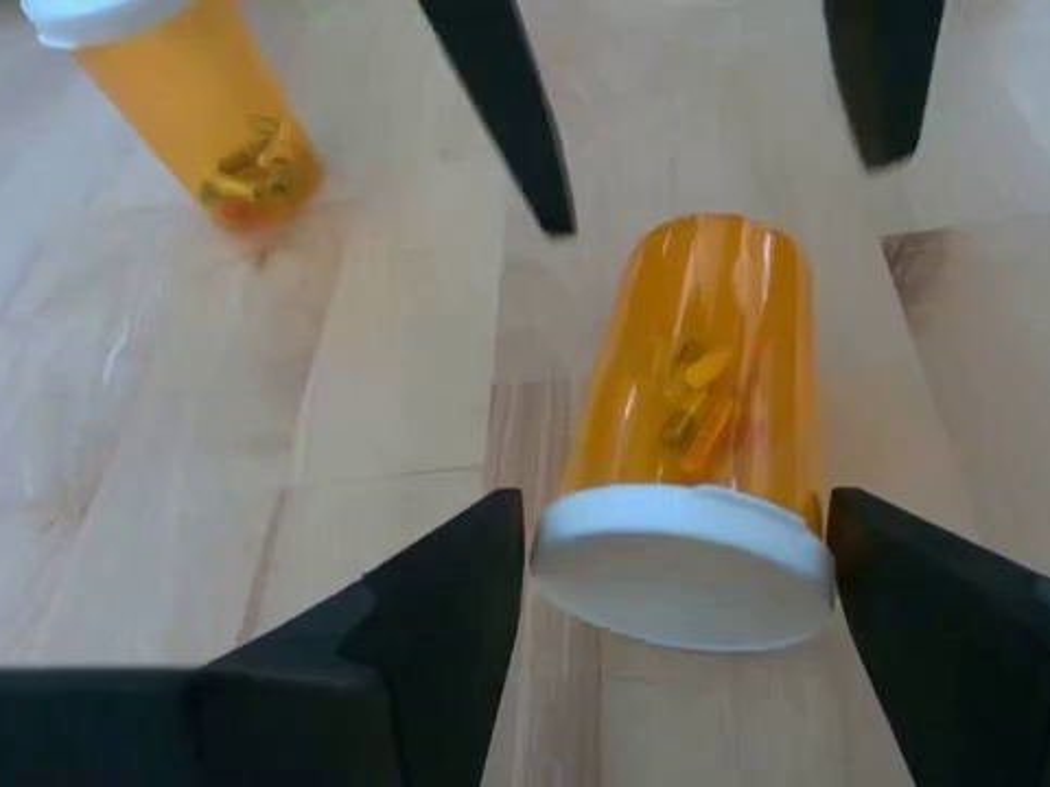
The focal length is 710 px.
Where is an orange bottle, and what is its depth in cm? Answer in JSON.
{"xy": [681, 556], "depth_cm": 9.3}
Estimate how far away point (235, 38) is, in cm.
18.0
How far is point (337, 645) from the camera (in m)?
0.061
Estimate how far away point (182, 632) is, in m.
0.139
